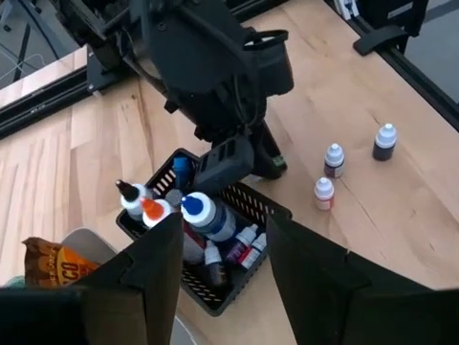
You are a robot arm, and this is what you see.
[request] How far is the blue-capped bottle at (x=201, y=211) in front of your fingers, counting only the gripper's forward direction?
[reply] 5.1 inches
[request] How far should the hand move laterally to line up with the blue-capped bottle at (x=201, y=211)?
[reply] Left: 0.3 inches
